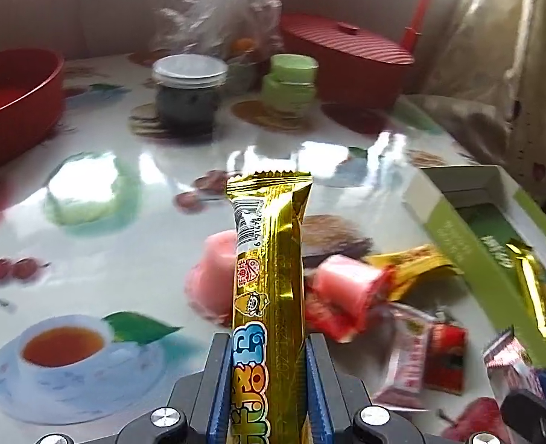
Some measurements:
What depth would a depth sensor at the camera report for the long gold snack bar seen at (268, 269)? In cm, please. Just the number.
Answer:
12.0
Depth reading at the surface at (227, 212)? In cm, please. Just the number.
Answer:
28.0
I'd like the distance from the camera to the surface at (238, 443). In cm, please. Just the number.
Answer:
9.0
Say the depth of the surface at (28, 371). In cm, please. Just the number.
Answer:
16.0
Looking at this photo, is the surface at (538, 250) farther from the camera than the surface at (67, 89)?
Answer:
No.
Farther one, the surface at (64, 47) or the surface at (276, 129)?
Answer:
surface at (64, 47)
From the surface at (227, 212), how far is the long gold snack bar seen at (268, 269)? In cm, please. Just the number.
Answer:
16.5
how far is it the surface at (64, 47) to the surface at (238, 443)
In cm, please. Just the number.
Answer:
58.1
